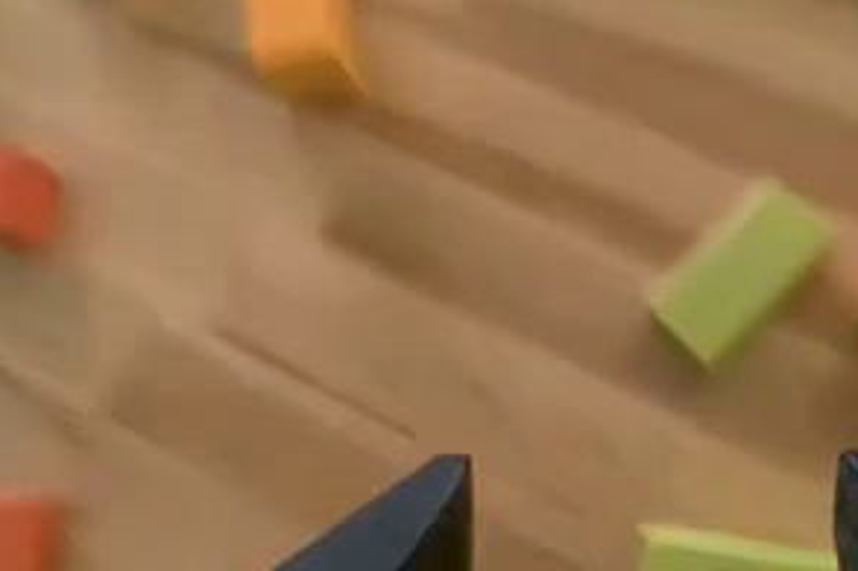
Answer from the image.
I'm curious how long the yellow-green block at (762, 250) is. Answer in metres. 0.062 metres
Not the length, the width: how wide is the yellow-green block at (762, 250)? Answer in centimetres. 3.3 centimetres
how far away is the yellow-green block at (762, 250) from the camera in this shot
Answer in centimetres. 31.8 centimetres
